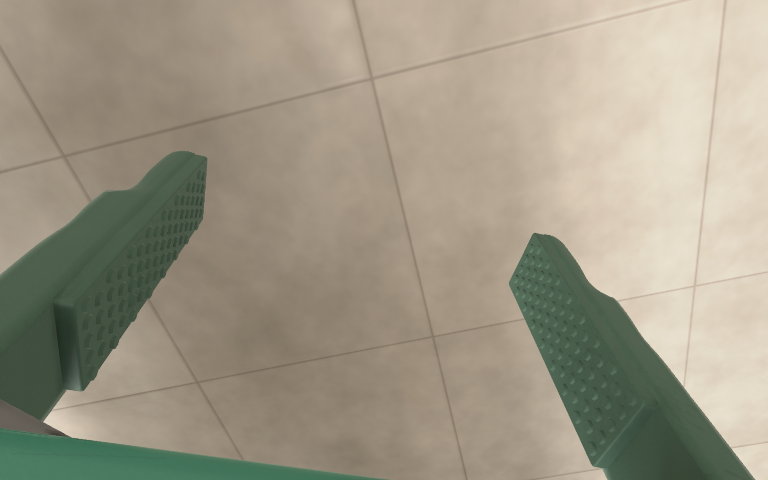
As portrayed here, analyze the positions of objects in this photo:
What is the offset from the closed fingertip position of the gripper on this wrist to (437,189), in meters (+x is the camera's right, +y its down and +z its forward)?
(0.110, -0.096, 0.746)

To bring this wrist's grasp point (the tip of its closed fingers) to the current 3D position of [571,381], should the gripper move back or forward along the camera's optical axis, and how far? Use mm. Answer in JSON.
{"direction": "back", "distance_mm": 34}

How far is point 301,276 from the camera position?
0.982m

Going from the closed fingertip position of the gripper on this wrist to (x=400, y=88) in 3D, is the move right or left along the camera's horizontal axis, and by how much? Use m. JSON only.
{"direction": "right", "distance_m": 0.033}

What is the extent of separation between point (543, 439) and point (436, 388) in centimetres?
36.6

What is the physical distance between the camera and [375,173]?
2.869ft

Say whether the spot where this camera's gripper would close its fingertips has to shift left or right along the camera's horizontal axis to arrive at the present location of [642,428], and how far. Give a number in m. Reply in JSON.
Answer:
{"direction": "right", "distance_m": 0.057}

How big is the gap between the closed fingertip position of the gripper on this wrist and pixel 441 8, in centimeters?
71.3

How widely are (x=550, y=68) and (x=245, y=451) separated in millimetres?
1208

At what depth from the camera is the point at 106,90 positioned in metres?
0.795

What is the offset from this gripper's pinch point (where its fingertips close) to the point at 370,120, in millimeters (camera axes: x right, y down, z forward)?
(-21, -215, 680)

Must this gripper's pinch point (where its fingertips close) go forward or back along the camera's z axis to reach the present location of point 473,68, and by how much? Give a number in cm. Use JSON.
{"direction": "forward", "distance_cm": 64.1}

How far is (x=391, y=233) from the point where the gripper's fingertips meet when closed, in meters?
0.790

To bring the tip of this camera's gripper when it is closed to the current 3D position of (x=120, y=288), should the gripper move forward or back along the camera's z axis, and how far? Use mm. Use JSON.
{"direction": "back", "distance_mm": 57}

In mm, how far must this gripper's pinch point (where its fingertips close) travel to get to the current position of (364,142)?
723

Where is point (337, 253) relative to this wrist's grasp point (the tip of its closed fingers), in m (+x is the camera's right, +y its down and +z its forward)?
(-0.095, 0.033, 0.811)

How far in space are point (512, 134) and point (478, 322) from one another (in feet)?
1.451

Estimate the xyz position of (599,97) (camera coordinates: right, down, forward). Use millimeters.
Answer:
(390, -258, 813)

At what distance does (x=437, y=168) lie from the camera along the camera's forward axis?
872 millimetres

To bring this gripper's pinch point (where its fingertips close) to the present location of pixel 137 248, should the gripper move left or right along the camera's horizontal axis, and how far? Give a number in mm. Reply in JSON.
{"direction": "left", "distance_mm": 48}
